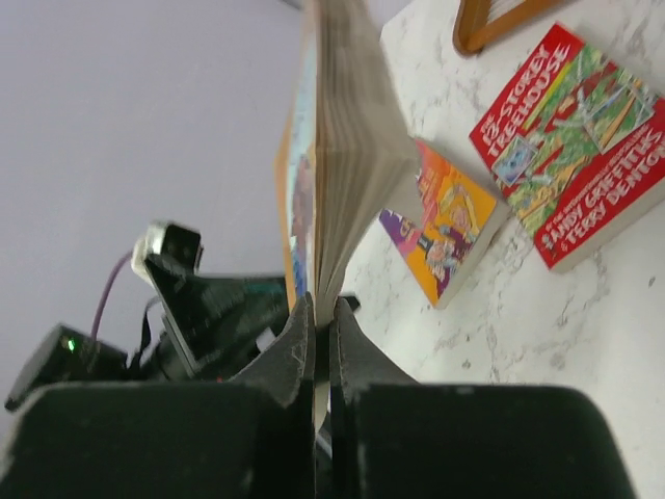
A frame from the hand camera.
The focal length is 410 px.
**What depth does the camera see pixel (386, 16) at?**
About 778 mm.

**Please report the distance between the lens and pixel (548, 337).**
About 319 mm.

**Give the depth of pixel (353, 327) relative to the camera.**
About 112 mm.

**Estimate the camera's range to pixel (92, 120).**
About 654 mm.

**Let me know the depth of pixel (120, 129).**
About 671 mm.

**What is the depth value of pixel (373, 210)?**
About 121 mm.

